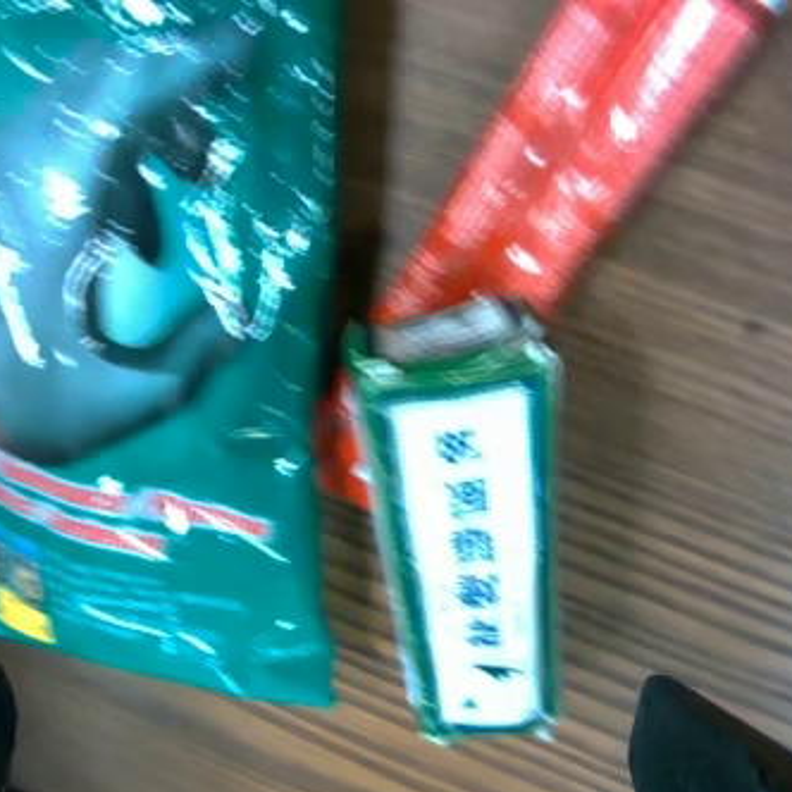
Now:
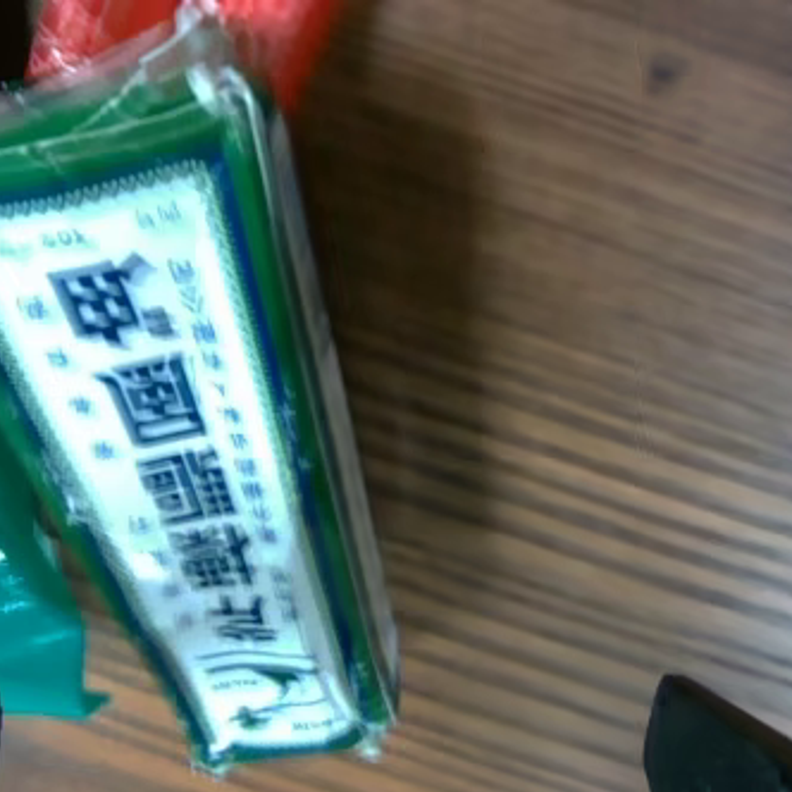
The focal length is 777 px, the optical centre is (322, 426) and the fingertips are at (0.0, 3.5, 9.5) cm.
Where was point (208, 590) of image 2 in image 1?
[468, 610]
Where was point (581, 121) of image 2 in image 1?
[703, 349]
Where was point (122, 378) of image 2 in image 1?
[456, 485]
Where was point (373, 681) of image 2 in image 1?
[554, 686]
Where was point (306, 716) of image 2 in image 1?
[508, 706]
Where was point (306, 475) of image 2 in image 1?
[545, 547]
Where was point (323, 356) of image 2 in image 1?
[553, 480]
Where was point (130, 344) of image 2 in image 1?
[465, 469]
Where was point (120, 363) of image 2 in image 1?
[457, 478]
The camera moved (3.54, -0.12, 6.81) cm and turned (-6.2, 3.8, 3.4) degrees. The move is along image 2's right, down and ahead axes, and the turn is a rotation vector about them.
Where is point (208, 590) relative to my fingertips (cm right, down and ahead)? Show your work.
Same point in image 1: (468, 610)
Lens distortion: small
Corrected for the turn = (468, 610) rotated by (6.2, -3.8, -3.4) degrees = (421, 515)
Disparity in x = 421 - 208 = 213 px
Pixels from centre = 421 - 322 = 99 px
Depth = (focal length × move right - pixels from centre × move ahead) / disparity = (777 × 3.54 - 99 × 6.81) / 213 = (2750.58 - 674.19) / 213 = 2076.39 / 213 = 9.7 cm
Right of the camera = (x - centre x) × depth / focal length = (208 - 322) × 9.7 / 777 = -1.4 cm
Down from the camera = (y - centre y) × depth / focal length = (590 - 426) × 9.7 / 777 = 2.0 cm
Offset = (right, down, depth) - fingertips = (-1.4, 2.0, 9.7) - (0.0, 3.5, 9.5) = (-1.4, -1.5, 0.2) cm
Is that point where the fingertips would close? maybe
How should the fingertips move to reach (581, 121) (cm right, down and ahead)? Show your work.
Same point in image 1: (703, 349)
Lens distortion: small
Corrected for the turn = (703, 349) rotated by (6.2, -3.8, -3.4) degrees = (640, 246)
Disparity in y = 246 - 121 = 125 px
Pixels from centre = 246 - 426 = -180 px
Depth = (focal length × move down - pixels from centre × move ahead) / disparity = (777 × (-0.12) - (-180) × 6.81) / 125 = (-93.24 - (-1225.8)) / 125 = 1132.56 / 125 = 9.1 cm
Right of the camera = (x - centre x) × depth / focal length = (581 - 322) × 9.1 / 777 = 3.0 cm
Down from the camera = (y - centre y) × depth / focal length = (121 - 426) × 9.1 / 777 = -3.6 cm
Offset = (right, down, depth) - fingertips = (3.0, -3.6, 9.1) - (0.0, 3.5, 9.5) = (3.0, -7.1, -0.4) cm
Is that point where the fingertips would close? no
